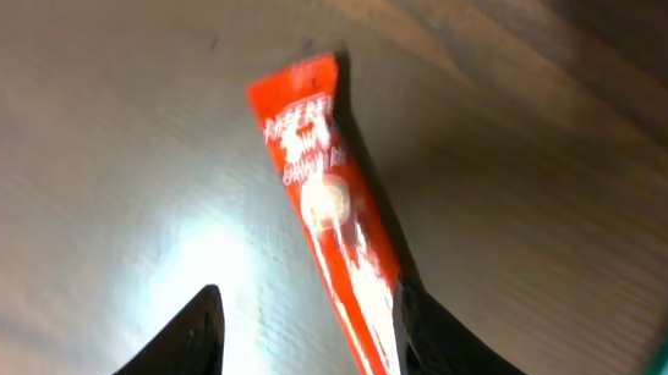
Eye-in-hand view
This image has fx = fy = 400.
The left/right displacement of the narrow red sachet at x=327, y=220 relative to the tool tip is 1.0 cm right.
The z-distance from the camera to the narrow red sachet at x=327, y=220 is 13.8 cm.
